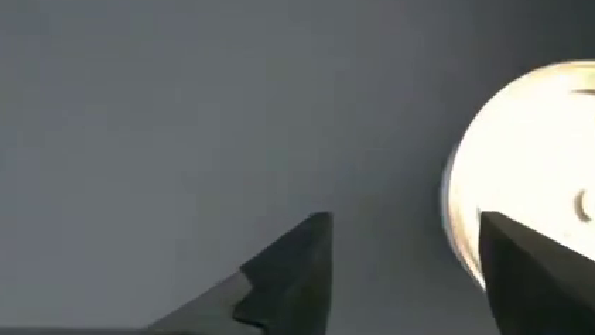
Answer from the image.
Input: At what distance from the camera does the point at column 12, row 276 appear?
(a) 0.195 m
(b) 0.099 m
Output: a
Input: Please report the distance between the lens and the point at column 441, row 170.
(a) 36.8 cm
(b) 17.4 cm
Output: b
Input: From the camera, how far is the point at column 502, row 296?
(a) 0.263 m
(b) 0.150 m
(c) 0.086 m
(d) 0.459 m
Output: c
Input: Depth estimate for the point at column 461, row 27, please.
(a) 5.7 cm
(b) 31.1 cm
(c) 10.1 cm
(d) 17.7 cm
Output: d
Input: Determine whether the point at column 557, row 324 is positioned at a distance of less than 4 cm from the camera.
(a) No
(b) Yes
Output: a
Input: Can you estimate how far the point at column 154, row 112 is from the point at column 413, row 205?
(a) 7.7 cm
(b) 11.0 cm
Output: b
